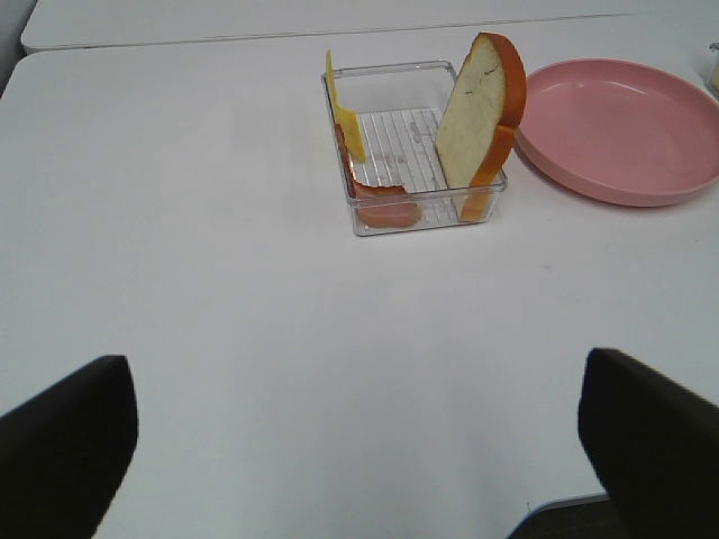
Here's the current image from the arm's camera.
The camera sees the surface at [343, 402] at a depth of 38.2 cm.
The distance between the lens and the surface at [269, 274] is 45.2 cm.
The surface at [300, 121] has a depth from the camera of 58.3 cm.
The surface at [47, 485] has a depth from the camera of 8.9 cm.
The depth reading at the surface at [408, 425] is 37.2 cm.
